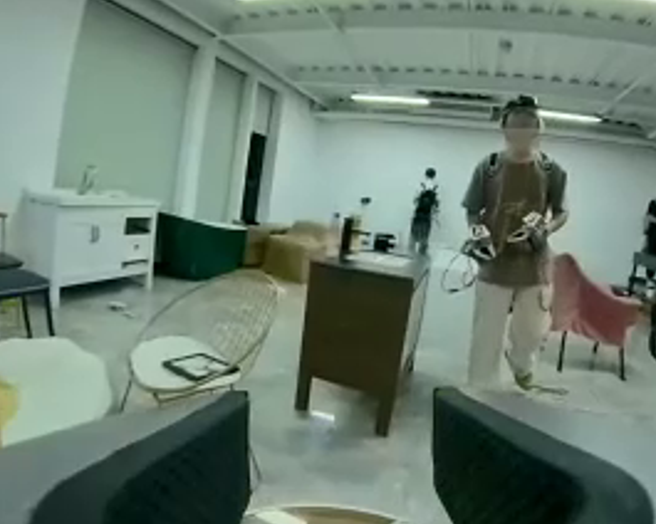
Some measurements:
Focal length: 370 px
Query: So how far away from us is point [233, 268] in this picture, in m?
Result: ~4.094 m.
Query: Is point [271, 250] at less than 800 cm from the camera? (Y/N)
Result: Y.
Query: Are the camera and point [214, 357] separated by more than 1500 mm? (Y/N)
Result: N.
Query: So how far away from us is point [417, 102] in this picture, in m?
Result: ~4.372 m.
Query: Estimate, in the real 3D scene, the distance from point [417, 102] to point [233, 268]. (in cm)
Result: ~303.1 cm.
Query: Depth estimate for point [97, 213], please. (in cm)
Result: ~245.0 cm.
